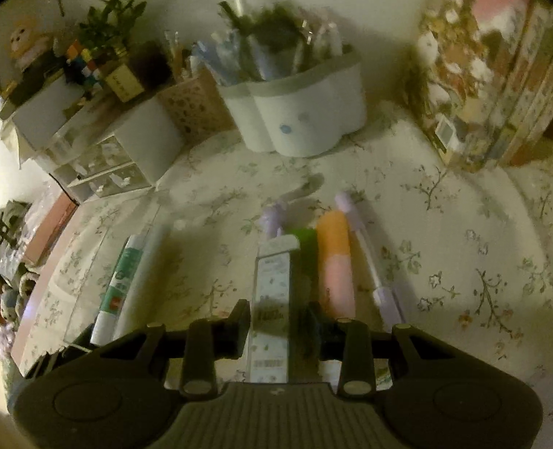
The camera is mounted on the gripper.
Pixel (288, 222) appears at a camera distance of 22.1 cm.
Of the two, pixel (184, 112) and pixel (366, 424), the one nearest the camera is pixel (366, 424).
In the depth comparison of pixel (435, 317) and pixel (411, 50), the closer one is pixel (435, 317).
The estimated distance from pixel (411, 50) to pixel (184, 112) is 31.4 cm.
The distance from the camera to pixel (211, 229) is 24.9 cm.
From the viewpoint of this photo, pixel (480, 167) is 18.8 cm away.
Measured point to point, pixel (435, 317) and pixel (211, 229) are 20.0 cm apart.
